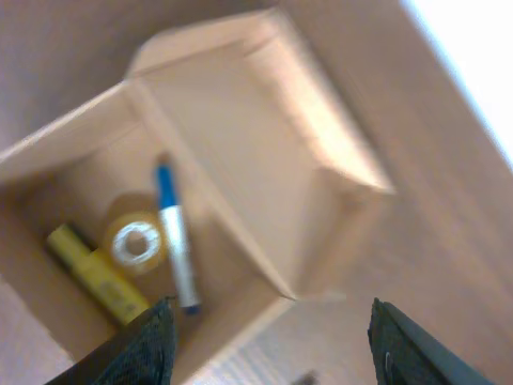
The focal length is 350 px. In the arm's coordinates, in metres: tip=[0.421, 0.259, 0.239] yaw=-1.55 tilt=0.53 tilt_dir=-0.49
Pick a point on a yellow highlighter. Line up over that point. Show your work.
Yellow highlighter: pixel (118, 294)
Spot straight below the gripper: (203, 234)
Gap right in the picture ≈ -0.073 m
Gap up in the picture ≈ -0.050 m
Picture right, in the arm's axes = (cos(yaw), sin(yaw)) = (cos(-1.55), sin(-1.55)) = (0.021, -1.000)
Picture up, in the arm's axes = (-sin(yaw), cos(yaw)) = (1.000, 0.021)
Move = gap right × picture right + gap up × picture up = -0.073 × (0.021, -1.000) + (-0.050) × (1.000, 0.021) = (-0.052, 0.072) m
Target = tip + move = (0.421, 0.259) + (-0.052, 0.072) = (0.369, 0.331) m
Distance to move = √((-0.052)² + 0.072²) = 0.089 m
Lined up before moving (within 0.02 m)? 0.089 ≥ 0.02, so no
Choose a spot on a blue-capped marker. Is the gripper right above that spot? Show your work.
Blue-capped marker: pixel (169, 209)
Spot straight below the gripper: (203, 234)
Gap right in the picture ≈ -0.031 m
Gap up in the picture ≈ 0.025 m
Picture right, in the arm's axes = (cos(yaw), sin(yaw)) = (cos(-1.55), sin(-1.55)) = (0.021, -1.000)
Picture up, in the arm's axes = (-sin(yaw), cos(yaw)) = (1.000, 0.021)
Move = gap right × picture right + gap up × picture up = -0.031 × (0.021, -1.000) + 0.025 × (1.000, 0.021) = (0.024, 0.032) m
Target = tip + move = (0.421, 0.259) + (0.024, 0.032) = (0.445, 0.291) m
Distance to move = √(0.024² + 0.032²) = 0.040 m
Lined up (within 0.02 m)? 0.040 ≥ 0.02, so no
